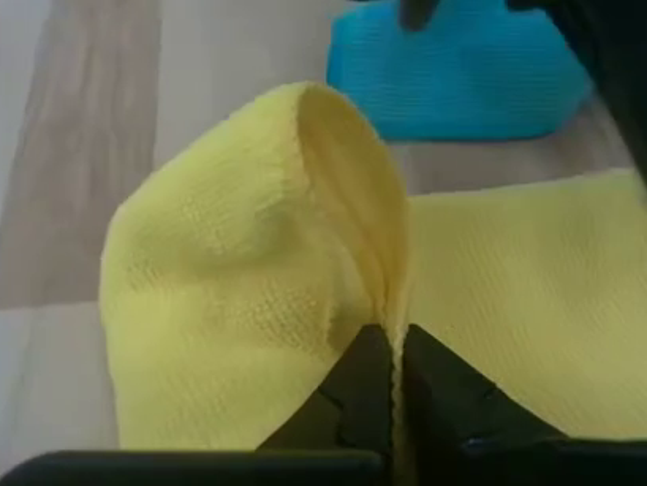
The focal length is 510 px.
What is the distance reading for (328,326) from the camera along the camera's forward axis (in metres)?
0.109

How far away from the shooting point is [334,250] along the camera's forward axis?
11.2cm

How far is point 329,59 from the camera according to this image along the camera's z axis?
186mm

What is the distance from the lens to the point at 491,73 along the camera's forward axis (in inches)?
7.01

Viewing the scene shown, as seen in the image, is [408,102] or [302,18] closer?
[408,102]

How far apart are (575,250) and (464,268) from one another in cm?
3.4

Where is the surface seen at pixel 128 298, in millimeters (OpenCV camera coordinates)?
(-44, 13, 117)

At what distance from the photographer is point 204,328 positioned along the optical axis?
4.37 inches

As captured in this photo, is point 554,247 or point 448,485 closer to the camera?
point 448,485

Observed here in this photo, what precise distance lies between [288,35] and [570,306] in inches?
5.86

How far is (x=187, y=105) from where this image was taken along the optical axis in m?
0.187

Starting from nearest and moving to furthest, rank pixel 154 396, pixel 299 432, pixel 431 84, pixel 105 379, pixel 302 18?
pixel 299 432, pixel 154 396, pixel 105 379, pixel 431 84, pixel 302 18

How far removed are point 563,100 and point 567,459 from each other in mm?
172

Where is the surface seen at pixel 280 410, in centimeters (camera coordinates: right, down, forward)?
(-0.9, 3.4, 10.3)

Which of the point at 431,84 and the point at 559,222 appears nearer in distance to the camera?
the point at 559,222

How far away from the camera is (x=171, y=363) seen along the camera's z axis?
0.357 ft

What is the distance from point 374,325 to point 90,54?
16.5 cm

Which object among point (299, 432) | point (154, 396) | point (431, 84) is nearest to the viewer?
point (299, 432)

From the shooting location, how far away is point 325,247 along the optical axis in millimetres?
111

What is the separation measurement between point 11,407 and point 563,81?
0.642 feet

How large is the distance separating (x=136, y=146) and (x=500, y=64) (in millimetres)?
128

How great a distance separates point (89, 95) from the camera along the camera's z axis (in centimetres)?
18.8

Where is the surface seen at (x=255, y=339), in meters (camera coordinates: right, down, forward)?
(-0.014, 0.021, 0.109)
